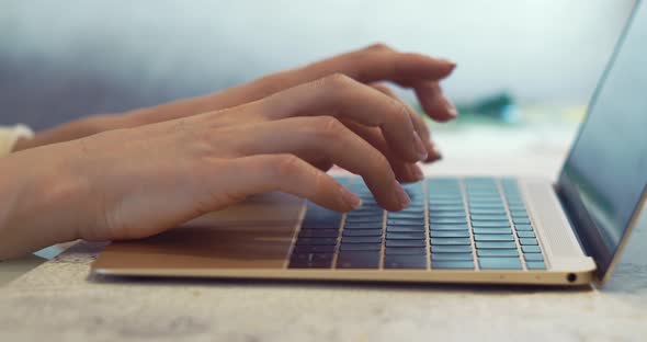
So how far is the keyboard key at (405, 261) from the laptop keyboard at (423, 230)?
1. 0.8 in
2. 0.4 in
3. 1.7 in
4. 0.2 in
3
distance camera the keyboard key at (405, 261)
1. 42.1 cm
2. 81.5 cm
1
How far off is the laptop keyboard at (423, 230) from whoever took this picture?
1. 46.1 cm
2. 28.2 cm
1
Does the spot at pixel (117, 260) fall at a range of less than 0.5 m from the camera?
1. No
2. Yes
2
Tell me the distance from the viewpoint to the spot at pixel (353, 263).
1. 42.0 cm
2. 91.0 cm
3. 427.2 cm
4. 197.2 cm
1
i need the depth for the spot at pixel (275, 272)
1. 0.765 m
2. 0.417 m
2
